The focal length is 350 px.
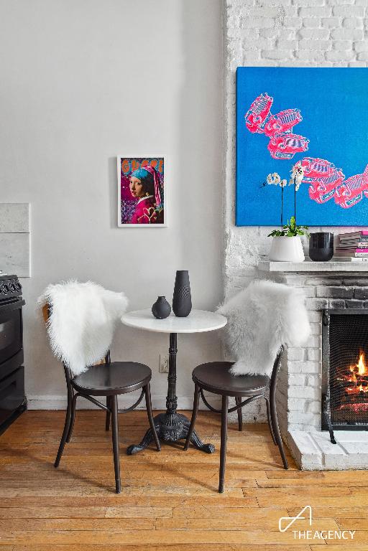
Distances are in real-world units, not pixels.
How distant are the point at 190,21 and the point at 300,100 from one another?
0.96 meters

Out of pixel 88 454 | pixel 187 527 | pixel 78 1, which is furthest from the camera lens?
pixel 78 1

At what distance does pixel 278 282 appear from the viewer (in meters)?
2.30

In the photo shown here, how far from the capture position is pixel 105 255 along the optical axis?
2602mm

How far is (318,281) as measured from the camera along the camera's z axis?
2154mm

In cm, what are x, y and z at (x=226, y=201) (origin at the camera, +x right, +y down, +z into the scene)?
(29, -52, 249)

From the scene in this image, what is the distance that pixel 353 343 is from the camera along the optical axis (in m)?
2.23

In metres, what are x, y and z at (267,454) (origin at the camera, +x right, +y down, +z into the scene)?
(0.48, 1.05, 2.07)

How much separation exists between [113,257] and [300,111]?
1.66 meters

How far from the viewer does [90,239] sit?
2602 mm

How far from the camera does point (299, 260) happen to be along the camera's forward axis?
223cm

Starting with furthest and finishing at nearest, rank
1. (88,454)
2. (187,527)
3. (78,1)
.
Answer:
(78,1), (88,454), (187,527)

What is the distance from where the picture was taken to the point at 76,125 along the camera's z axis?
255 centimetres

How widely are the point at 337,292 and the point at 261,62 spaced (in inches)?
63.6

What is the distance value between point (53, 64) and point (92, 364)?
6.94 ft

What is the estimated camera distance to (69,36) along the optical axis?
8.23 feet

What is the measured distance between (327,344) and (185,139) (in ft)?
5.54

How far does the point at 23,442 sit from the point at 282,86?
286 cm

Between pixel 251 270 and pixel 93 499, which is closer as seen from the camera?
pixel 93 499

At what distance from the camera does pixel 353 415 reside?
224 centimetres

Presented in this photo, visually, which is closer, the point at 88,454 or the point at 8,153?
the point at 88,454

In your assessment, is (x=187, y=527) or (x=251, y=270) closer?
(x=187, y=527)

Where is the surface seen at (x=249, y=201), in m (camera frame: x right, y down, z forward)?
(0.45, -0.51, 2.45)
